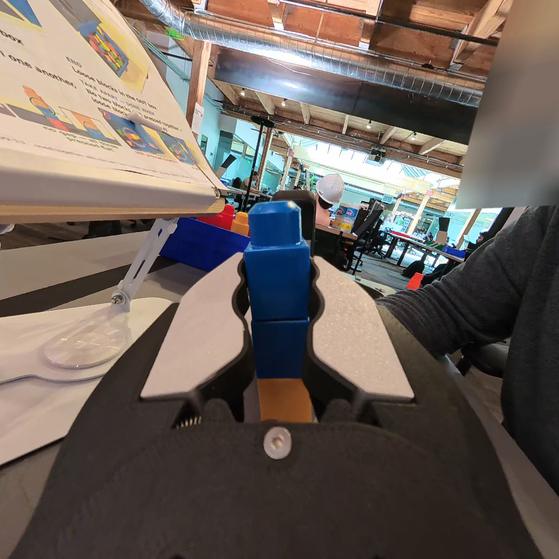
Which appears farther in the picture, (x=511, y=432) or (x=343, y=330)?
(x=511, y=432)

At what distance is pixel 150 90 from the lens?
0.840 ft

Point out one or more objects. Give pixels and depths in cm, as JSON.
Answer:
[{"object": "top blue block", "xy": [277, 281], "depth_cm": 11.6}, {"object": "orange block", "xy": [284, 399], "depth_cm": 13.5}, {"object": "tilted instruction sheet stand", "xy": [90, 136], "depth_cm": 15.5}]

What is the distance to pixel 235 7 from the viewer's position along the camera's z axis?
3.383 metres

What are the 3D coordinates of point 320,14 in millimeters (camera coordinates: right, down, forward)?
(547, -3519, 3113)

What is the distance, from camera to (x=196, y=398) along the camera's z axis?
62 millimetres

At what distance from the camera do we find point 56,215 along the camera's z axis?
12.5cm

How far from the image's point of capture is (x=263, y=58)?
12.305 feet

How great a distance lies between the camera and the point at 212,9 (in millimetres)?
3477

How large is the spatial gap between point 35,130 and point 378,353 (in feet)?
0.622

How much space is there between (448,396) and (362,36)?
14.652 ft

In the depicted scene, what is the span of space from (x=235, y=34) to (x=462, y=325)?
4.472 metres

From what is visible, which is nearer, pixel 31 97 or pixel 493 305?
pixel 31 97

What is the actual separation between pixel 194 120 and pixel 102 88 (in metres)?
4.420

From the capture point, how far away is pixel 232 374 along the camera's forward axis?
6.9 centimetres

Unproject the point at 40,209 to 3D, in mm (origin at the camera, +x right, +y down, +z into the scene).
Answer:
(-121, -36, 119)

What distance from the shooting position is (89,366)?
0.210 m
